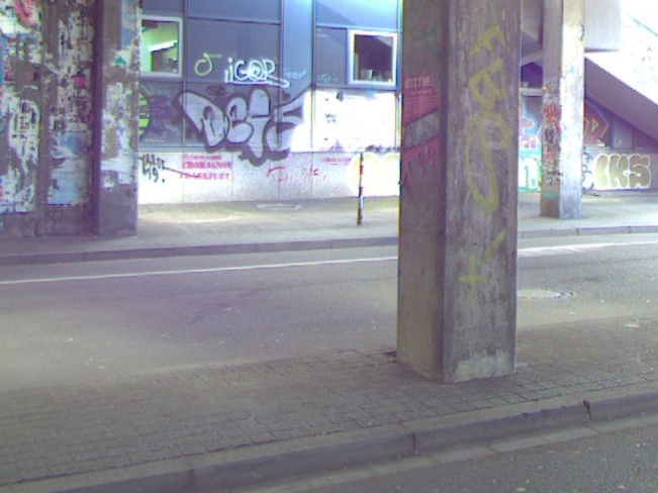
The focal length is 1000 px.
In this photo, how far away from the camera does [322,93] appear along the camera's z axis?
17.7m

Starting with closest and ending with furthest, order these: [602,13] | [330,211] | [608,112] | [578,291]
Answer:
[578,291]
[330,211]
[602,13]
[608,112]

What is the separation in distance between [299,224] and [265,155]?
394cm

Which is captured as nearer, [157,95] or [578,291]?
[578,291]

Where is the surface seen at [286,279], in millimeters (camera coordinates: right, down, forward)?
(-375, 282, 9388)

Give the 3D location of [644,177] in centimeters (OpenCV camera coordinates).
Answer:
(690, -141, 2116)

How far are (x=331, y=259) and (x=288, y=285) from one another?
1900mm

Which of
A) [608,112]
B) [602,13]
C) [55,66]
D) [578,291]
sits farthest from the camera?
[608,112]

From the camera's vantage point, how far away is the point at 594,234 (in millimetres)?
13189

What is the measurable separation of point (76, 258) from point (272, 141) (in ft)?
22.2

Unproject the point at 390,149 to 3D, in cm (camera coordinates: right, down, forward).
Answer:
(35, -52, 553)

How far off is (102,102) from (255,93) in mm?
4990

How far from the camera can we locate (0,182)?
12.4 meters

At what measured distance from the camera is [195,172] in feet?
55.5

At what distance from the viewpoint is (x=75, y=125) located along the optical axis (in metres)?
12.6

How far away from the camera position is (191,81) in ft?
54.8

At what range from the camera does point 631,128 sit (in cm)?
2088

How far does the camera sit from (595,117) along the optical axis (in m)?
20.4

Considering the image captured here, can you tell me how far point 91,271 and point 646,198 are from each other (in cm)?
1123

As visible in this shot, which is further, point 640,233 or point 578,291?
point 640,233

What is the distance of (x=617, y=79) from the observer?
1845 centimetres

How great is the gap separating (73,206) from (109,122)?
109cm

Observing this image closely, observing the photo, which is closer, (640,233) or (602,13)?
(640,233)
